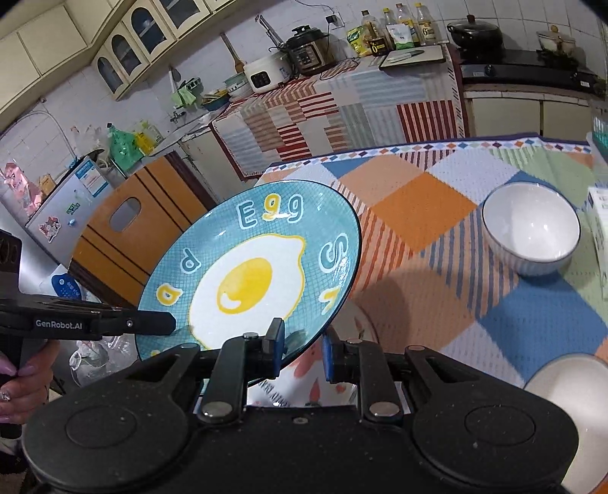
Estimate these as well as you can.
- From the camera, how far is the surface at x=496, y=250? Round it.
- 23 cm
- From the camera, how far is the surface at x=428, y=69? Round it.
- 83 cm
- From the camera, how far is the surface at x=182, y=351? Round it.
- 9 cm
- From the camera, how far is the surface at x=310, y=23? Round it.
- 114 cm
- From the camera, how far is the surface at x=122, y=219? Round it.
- 59 cm
